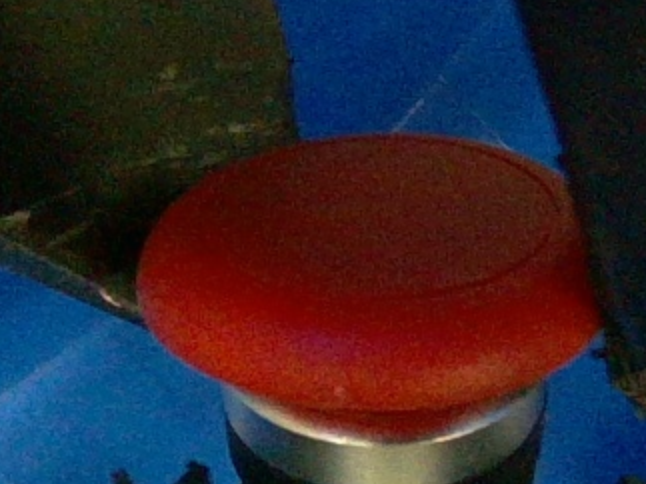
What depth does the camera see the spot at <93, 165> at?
7.9 cm
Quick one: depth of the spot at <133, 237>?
8.3 cm
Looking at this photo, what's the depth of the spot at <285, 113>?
9.9 cm
